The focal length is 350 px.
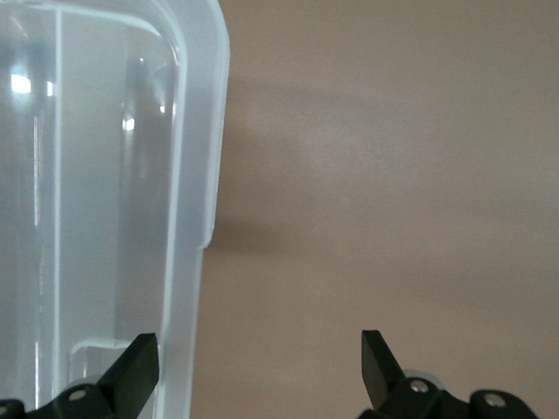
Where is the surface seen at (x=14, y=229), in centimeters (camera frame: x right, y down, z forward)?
(-20.7, 1.5, 26.9)

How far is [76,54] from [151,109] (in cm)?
6.2

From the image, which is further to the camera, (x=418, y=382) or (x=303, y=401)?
(x=303, y=401)

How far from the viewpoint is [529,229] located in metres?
0.336

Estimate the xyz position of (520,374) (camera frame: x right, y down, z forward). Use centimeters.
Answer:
(26.2, 17.9, 36.7)

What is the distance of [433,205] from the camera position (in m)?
0.328

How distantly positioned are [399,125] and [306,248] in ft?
0.466

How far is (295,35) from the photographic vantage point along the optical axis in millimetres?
294

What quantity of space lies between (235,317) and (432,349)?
0.208m

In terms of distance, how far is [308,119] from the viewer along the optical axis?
308mm

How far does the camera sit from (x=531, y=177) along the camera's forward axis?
32.7cm

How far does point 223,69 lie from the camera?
0.146 meters

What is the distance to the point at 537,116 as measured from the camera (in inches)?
12.43

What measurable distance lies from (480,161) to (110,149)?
1.064 ft

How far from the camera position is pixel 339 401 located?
0.362 metres

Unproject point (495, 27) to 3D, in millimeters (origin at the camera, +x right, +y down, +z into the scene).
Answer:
(191, -161, 300)

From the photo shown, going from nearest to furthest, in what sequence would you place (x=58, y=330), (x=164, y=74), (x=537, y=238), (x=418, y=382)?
(x=418, y=382) < (x=164, y=74) < (x=58, y=330) < (x=537, y=238)

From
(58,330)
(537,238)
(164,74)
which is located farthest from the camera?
(537,238)

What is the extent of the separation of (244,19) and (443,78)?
0.183 m

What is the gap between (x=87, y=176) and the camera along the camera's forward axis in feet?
0.873

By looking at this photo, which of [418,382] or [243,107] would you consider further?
[243,107]

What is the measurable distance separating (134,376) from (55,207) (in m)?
0.198

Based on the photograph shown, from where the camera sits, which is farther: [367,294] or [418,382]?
[367,294]
